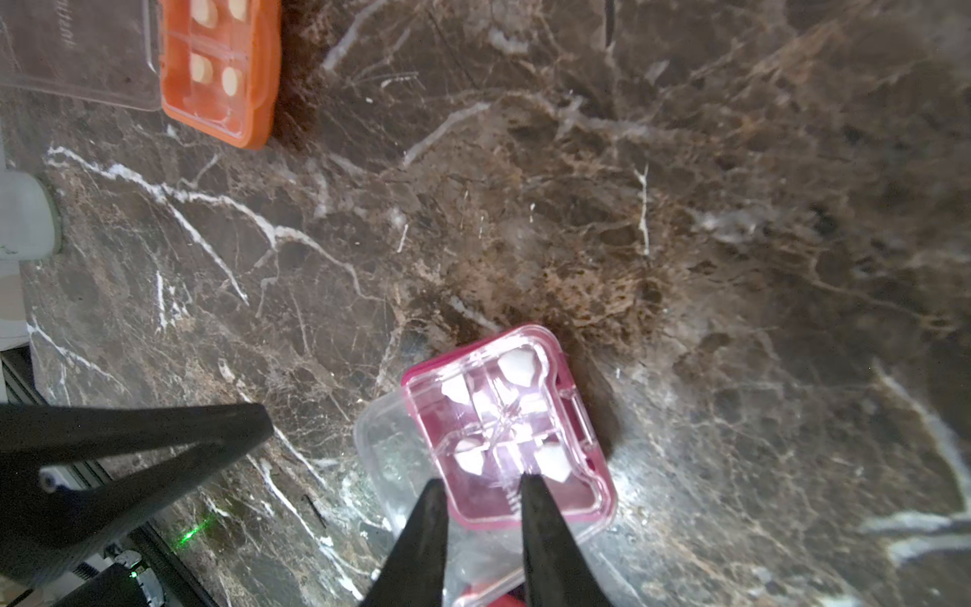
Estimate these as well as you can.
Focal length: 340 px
the orange box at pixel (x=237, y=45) relative to gripper (cm; positive means right and down and forward): [-11, -12, 12]
